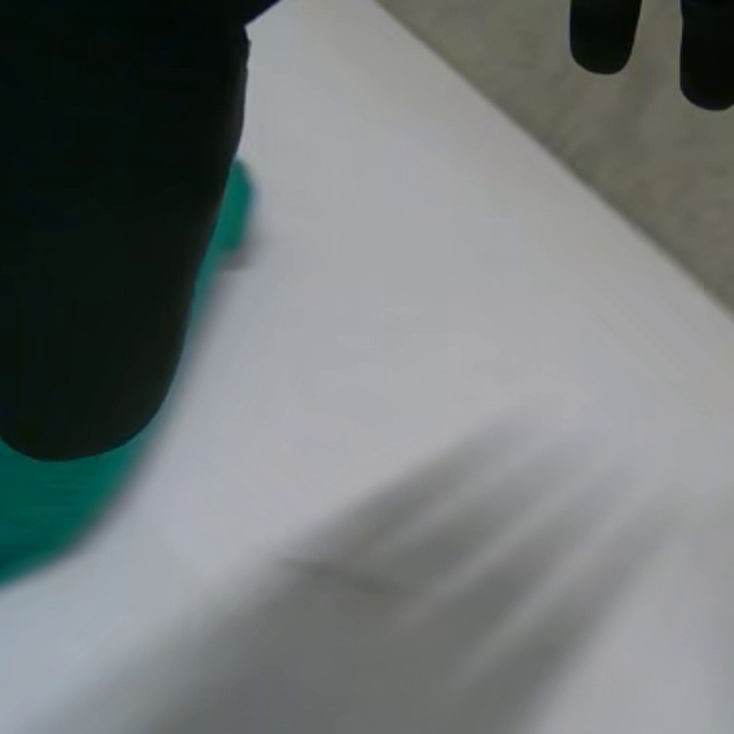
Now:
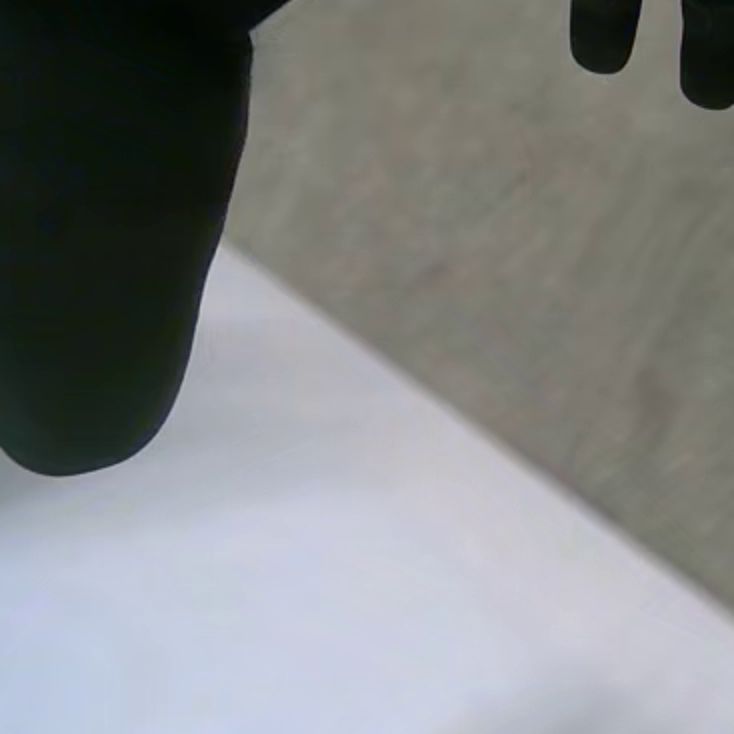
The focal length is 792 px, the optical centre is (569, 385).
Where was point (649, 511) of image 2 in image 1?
[619, 172]
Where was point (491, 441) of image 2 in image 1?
[484, 98]
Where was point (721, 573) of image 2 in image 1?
[672, 229]
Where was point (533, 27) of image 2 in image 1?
out of view
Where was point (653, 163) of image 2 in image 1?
out of view
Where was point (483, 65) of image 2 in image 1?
out of view
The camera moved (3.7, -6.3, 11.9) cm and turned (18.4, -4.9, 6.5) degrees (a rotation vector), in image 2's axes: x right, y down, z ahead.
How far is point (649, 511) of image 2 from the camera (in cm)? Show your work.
Same point in image 1: (619, 172)
Lens distortion: small
With the camera's turn undone = (619, 172) rotated by (-18.4, 4.9, -6.5) degrees = (675, 422)
Shift in y = 422 − 511 = -89 px
Pixels from centre = 422 − 385 = 37 px
Depth = (focal length × move down − pixels from centre × move ahead) ÷ shift = (792 × (-6.3) − 37 × 11.9) ÷ (-89) = (-4989.6 − 440.3) ÷ (-89) = -5429.9 ÷ (-89) = 61.0 cm
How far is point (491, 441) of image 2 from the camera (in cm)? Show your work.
Same point in image 1: (484, 98)
Lens distortion: small
With the camera's turn undone = (484, 98) rotated by (-18.4, 4.9, -6.5) degrees = (539, 371)
Shift in y = 371 − 441 = -70 px
Pixels from centre = 371 − 385 = -14 px
Depth = (focal length × move down − pixels from centre × move ahead) ÷ shift = (792 × (-6.3) − (-14) × 11.9) ÷ (-70) = (-4989.6 − (-166.6)) ÷ (-70) = -4823 ÷ (-70) = 68.9 cm
